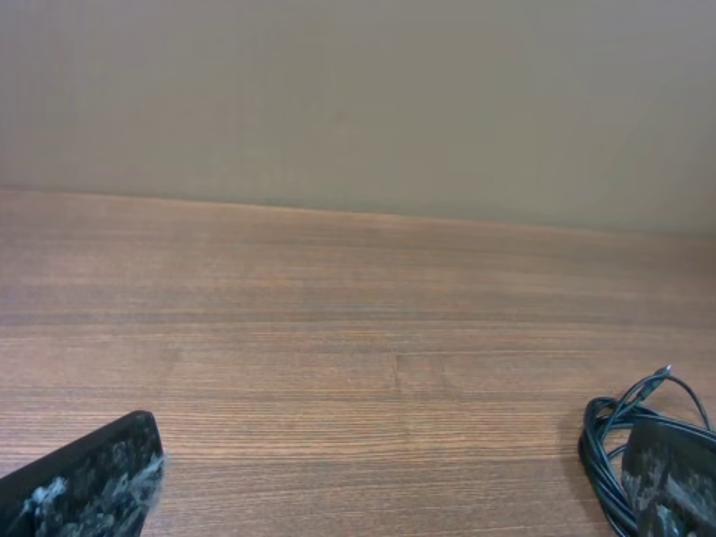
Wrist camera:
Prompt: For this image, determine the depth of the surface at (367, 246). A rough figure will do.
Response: approx. 55 centimeters

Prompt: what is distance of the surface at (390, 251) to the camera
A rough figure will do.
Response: approx. 54 centimeters

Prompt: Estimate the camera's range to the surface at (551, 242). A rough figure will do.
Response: approx. 60 centimeters

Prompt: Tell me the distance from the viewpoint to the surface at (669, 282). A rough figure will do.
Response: approx. 54 centimeters

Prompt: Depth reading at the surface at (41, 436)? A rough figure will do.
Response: approx. 30 centimeters

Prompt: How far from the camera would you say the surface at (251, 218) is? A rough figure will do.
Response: approx. 58 centimeters

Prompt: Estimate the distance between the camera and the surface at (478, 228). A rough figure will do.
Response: approx. 62 centimeters

